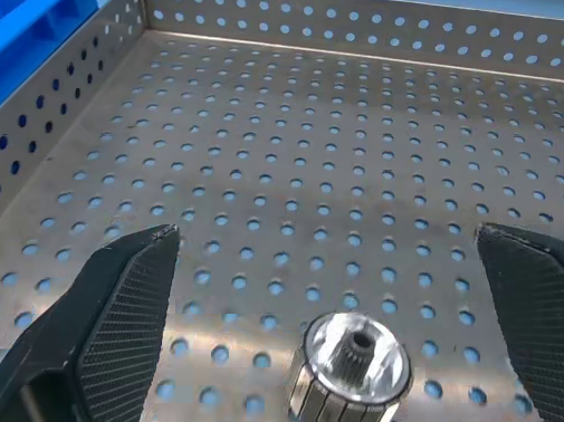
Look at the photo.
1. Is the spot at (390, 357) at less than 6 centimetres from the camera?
no
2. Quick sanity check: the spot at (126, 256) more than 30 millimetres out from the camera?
yes
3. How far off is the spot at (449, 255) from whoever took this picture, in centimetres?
Somewhere near 21.9 centimetres.
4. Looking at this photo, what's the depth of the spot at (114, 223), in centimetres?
Roughly 21.8 centimetres.
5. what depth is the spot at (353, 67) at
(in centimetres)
32.7 centimetres.
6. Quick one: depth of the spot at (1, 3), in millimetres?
Maybe 274 millimetres.
